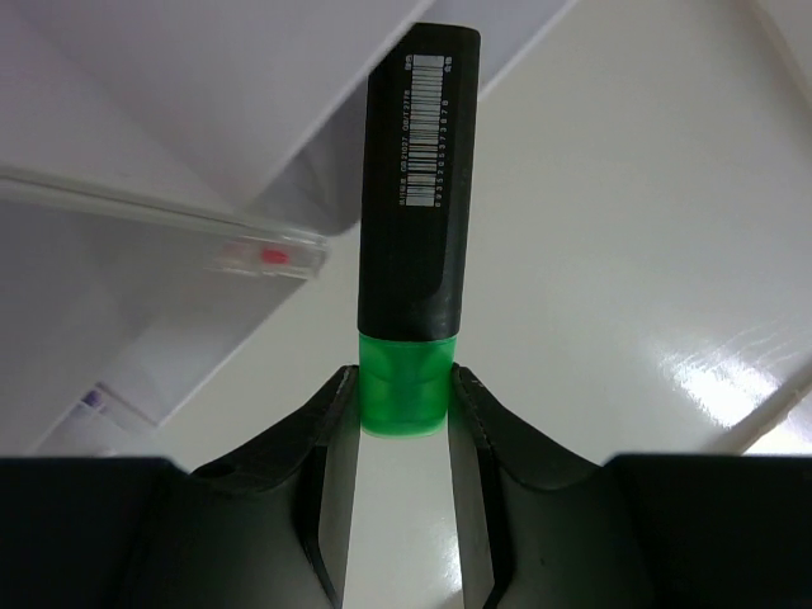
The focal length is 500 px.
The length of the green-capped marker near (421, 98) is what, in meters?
Taking its longest dimension, the green-capped marker near (421, 98) measures about 0.098 meters.
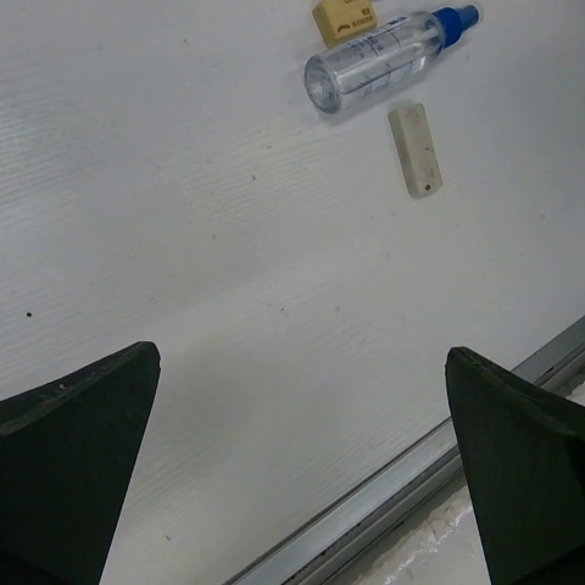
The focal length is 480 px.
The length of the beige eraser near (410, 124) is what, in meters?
Taking its longest dimension, the beige eraser near (410, 124) measures about 0.055 meters.
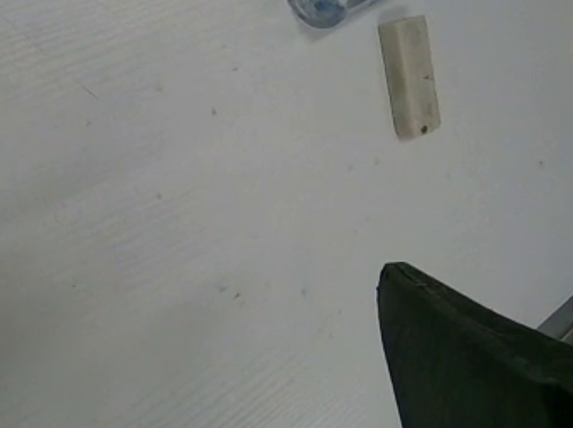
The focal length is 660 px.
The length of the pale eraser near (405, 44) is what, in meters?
Taking its longest dimension, the pale eraser near (405, 44) measures about 0.052 meters.
